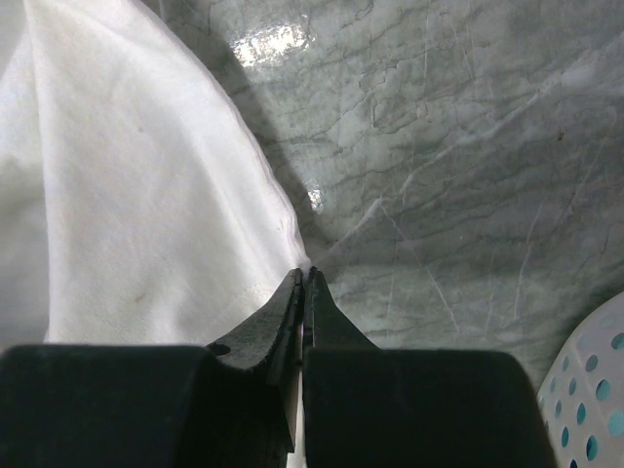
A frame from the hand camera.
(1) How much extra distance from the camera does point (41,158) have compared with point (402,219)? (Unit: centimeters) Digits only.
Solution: 2.3
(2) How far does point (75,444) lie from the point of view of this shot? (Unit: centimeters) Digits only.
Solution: 2.9
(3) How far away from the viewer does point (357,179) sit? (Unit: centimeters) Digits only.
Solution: 14.3
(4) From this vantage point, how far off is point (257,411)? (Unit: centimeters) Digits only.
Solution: 5.5
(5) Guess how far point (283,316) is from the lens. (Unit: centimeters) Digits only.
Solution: 9.6
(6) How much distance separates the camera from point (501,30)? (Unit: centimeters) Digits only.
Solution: 11.3
